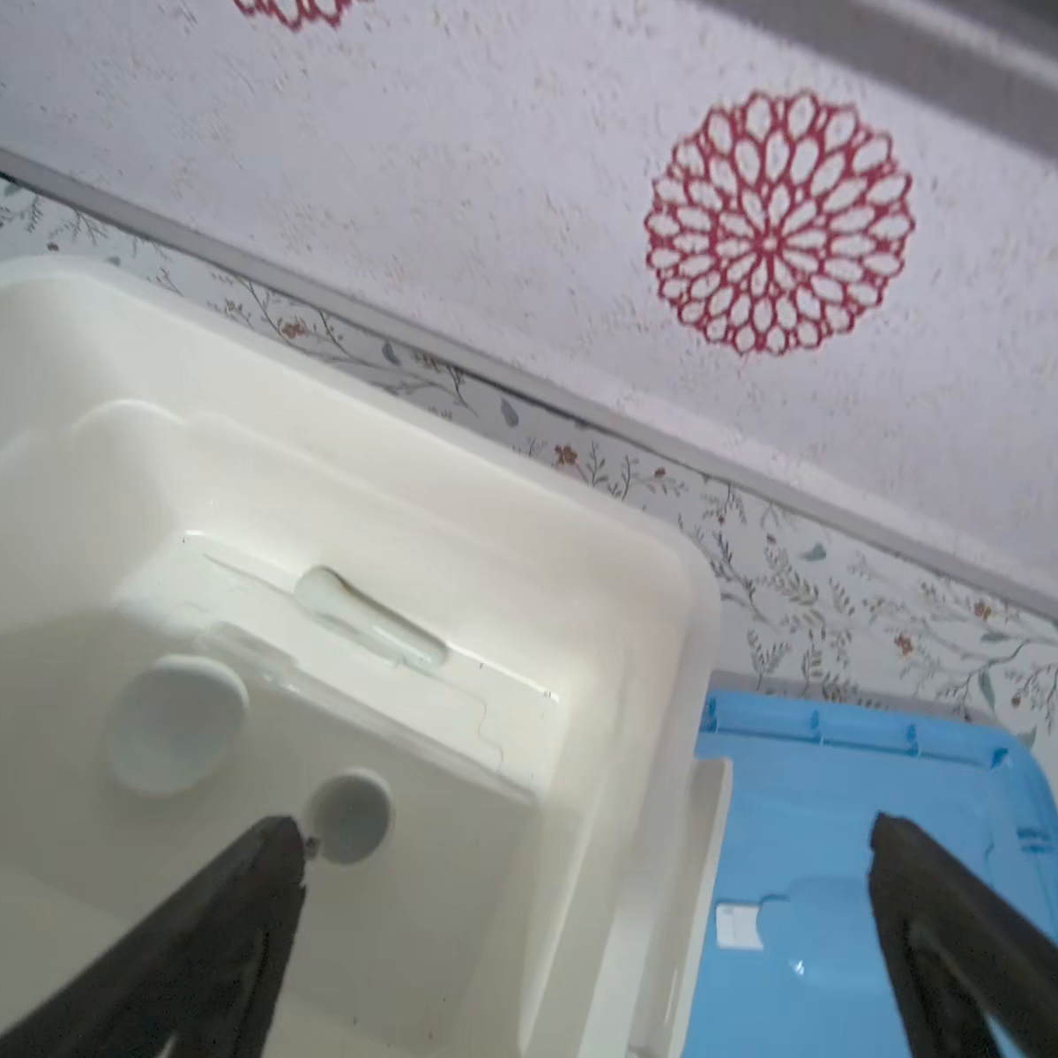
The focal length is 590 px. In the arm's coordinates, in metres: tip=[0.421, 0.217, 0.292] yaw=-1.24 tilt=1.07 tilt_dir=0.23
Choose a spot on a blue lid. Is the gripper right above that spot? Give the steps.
Blue lid: pixel (796, 997)
Spot straight below the gripper: (486, 915)
Gap right in the image ≈ 0.173 m
Gap up in the image ≈ -0.037 m
Image right, in the arm's axes = (cos(yaw), sin(yaw)) = (cos(-1.24), sin(-1.24)) = (0.325, -0.946)
Image up, in the arm's axes = (-sin(yaw), cos(yaw)) = (0.946, 0.325)
Move = gap right × image right + gap up × image up = 0.173 × (0.325, -0.946) + (-0.037) × (0.946, 0.325) = (0.021, -0.176) m
New position = tip + move = (0.421, 0.217) + (0.021, -0.176) = (0.442, 0.041) m
Length of the move = √(0.021² + (-0.176)²) = 0.177 m
Lined up (within 0.02 m)? 0.177 ≥ 0.02, so no
